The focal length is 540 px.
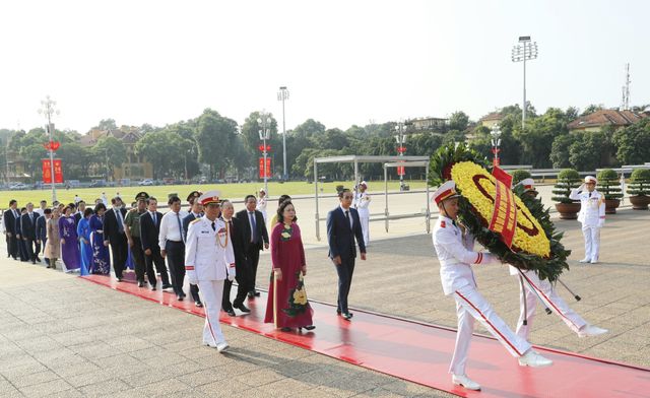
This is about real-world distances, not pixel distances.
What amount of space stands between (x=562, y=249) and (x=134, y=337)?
541cm

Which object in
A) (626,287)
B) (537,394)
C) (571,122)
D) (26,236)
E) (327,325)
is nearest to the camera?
(537,394)

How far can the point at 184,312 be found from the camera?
8.56 metres

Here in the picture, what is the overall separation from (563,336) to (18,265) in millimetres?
13705

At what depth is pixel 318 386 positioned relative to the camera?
524 centimetres

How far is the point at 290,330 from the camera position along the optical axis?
731cm

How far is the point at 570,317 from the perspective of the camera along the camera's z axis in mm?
5195

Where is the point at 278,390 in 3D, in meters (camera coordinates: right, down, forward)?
(-0.44, 1.84, 5.18)

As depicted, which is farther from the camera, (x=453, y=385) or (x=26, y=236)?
(x=26, y=236)

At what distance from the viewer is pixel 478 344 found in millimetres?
6359

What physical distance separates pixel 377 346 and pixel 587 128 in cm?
7682

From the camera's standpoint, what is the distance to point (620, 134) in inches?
2335

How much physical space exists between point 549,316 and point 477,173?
3432mm

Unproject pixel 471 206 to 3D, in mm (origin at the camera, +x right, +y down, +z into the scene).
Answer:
(1364, 71, 5004)

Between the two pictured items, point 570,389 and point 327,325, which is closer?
point 570,389

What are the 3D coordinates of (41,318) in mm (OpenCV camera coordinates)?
(-4446, 1869, 8430)

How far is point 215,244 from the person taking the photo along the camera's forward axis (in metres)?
6.74

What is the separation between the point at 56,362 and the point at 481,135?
7413cm

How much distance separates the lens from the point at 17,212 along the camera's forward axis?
51.4 ft

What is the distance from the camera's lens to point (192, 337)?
714 centimetres

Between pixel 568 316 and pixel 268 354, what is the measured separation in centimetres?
328

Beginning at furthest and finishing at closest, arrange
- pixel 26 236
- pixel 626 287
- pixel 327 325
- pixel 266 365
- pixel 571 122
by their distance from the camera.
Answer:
1. pixel 571 122
2. pixel 26 236
3. pixel 626 287
4. pixel 327 325
5. pixel 266 365

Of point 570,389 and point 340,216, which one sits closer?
point 570,389
